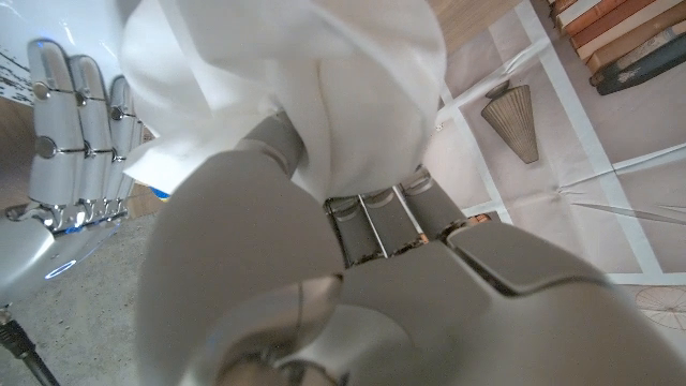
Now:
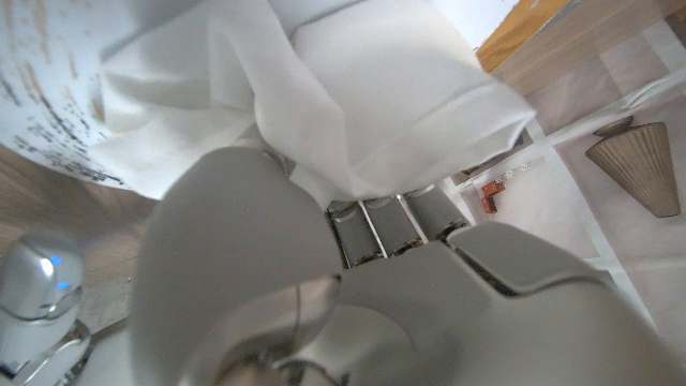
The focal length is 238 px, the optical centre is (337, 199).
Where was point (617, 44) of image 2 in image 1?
[499, 18]
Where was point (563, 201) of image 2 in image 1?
[466, 155]
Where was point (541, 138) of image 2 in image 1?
[450, 101]
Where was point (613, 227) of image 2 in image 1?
[499, 175]
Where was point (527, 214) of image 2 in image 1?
[443, 170]
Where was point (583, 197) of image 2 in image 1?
[480, 151]
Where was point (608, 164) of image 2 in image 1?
[495, 122]
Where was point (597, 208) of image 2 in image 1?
[489, 160]
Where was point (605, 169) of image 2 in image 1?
[493, 126]
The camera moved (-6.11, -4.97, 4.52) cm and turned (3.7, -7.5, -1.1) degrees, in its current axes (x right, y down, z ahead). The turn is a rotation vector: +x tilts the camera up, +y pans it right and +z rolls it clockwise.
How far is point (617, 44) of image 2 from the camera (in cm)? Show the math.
Same point in image 1: (499, 18)
Lens distortion: small, but non-square pixels can throw off triangulation
Depth ≈ 32.7 cm
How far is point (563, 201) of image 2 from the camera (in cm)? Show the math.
Same point in image 1: (466, 155)
Lens distortion: small
With the camera's turn undone = (466, 155) rotated by (-3.7, 7.5, 1.1) degrees = (509, 171)
Shift in x = 509 - 563 = -54 px
Pixels from centre = 509 - 337 = 172 px
Depth = (focal length · move right - pixels from centre · move ahead) / shift = (238 · (-6.11) - 172 · 4.52) / (-54) = (-1454.18 - 777.44) / (-54) = -2231.62 / (-54) = 41.3 cm
